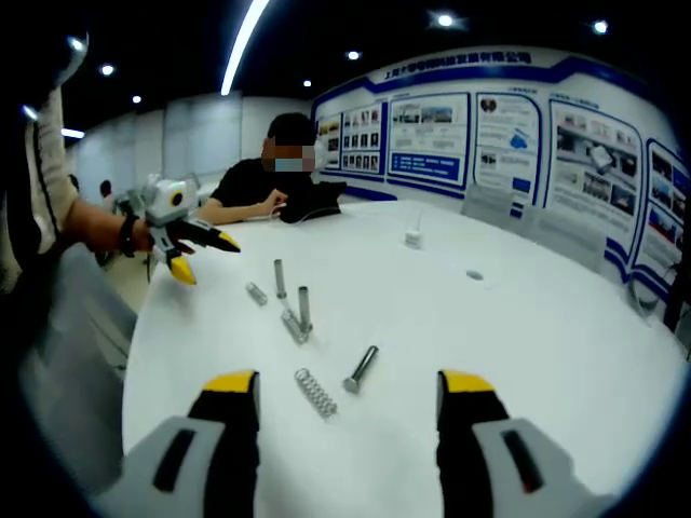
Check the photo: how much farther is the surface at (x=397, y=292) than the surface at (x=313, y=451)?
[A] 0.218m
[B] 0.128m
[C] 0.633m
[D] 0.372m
[A] 0.218m

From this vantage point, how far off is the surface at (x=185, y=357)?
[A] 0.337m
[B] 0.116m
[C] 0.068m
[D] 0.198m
[D] 0.198m

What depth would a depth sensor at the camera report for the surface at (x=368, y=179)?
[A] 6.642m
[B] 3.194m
[B] 3.194m

